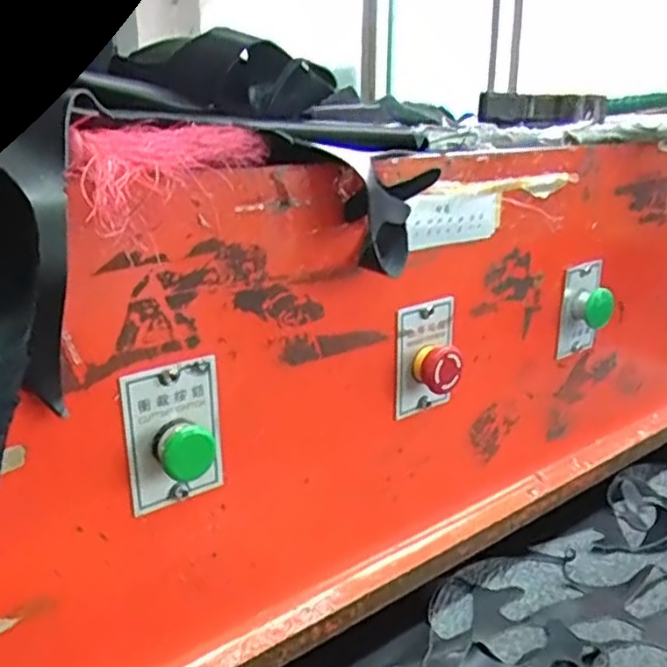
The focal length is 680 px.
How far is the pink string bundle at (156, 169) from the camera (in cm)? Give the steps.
Endpoints: (68, 148), (269, 155)
Actual size ≈ 10.9 cm
Apparent size = sqrt((269 - 68)^2 + (155 - 148)^2) = 201 px
Depth = focal length * actual size / apparent size = 680 * 10.9 / 201 = 36.9 cm
